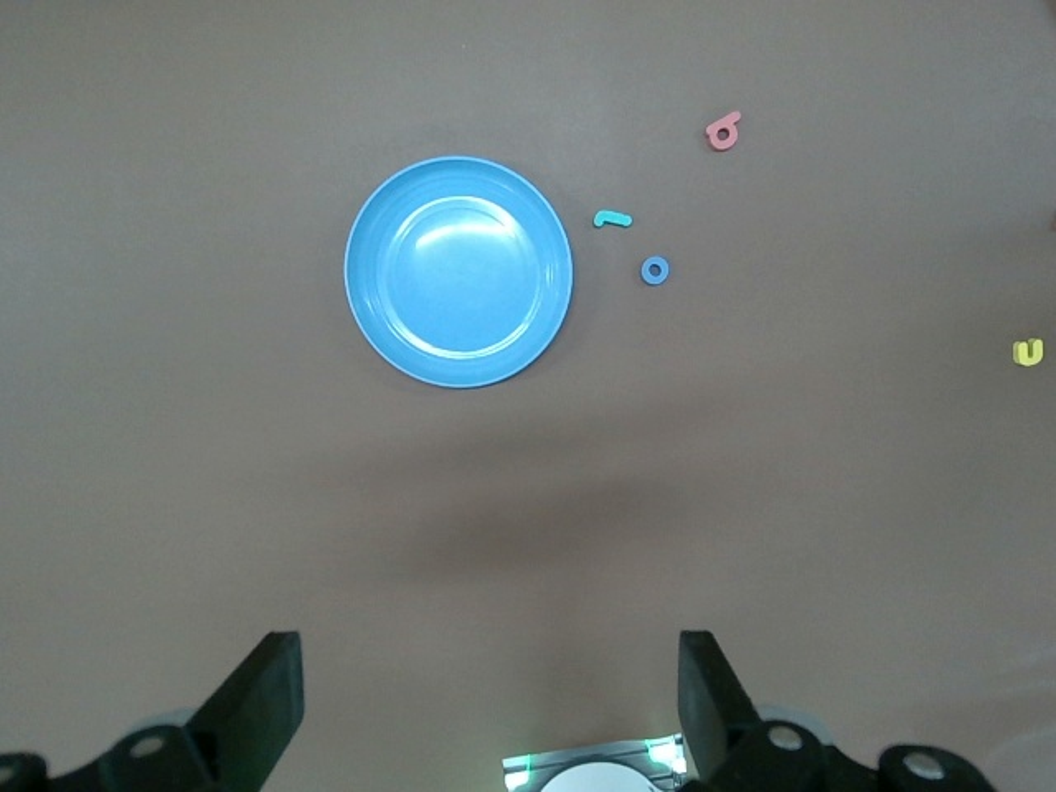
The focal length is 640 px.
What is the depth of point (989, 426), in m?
0.618
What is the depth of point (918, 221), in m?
0.579
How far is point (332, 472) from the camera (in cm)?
60.8
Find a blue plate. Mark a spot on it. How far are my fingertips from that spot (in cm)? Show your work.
Where the fingertips would meet: pixel (493, 644), depth ≈ 16.4 cm
Blue plate: pixel (456, 256), depth ≈ 56.9 cm
Forward = object depth - fingertip depth = 56.9 - 16.4 = 40.5 cm
Right of the fingertips ≈ -5.8 cm
Down from the fingertips ≈ -19.3 cm
Total distance = √(forward² + right² + down²) = √(40.5² + (-5.8)² + (-19.3)²) = 45.2 cm
